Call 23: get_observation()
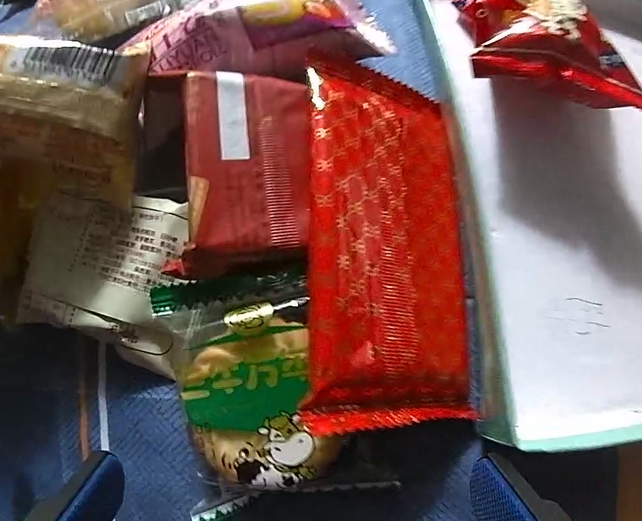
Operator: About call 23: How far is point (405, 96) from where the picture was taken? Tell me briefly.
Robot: About 0.145 m.
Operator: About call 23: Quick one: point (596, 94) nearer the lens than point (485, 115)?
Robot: yes
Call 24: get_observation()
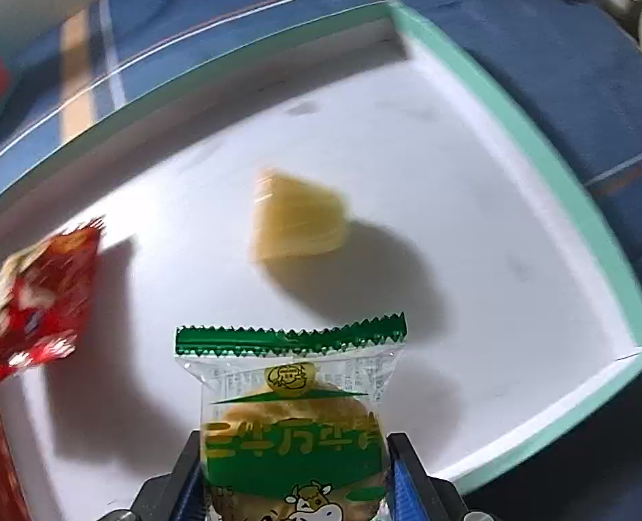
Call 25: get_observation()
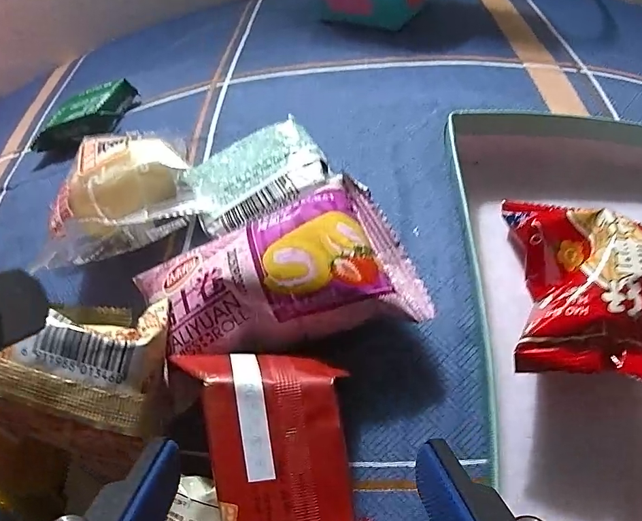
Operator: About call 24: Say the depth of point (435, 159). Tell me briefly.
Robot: Looks like 0.190 m.
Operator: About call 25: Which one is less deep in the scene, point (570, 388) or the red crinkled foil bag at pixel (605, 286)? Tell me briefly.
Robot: I'd say the red crinkled foil bag at pixel (605, 286).
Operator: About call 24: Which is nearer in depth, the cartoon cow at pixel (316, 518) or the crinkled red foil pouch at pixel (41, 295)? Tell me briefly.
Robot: The cartoon cow is closest.
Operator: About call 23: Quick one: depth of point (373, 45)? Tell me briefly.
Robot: It's roughly 0.143 m from the lens.
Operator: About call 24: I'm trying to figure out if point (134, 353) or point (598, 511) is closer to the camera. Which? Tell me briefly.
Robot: Point (598, 511), I think.
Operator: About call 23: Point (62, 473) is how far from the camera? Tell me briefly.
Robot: Point (62, 473) sits about 0.121 m away.
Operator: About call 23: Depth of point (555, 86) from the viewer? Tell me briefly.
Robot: Point (555, 86) sits about 0.121 m away.
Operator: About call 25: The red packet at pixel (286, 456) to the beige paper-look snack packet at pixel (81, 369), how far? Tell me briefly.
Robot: About 0.066 m apart.
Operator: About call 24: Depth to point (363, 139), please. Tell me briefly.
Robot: Approximately 0.199 m.
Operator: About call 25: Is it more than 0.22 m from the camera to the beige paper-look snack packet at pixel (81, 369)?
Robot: no
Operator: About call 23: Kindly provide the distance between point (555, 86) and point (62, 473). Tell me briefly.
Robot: It's about 0.229 m.
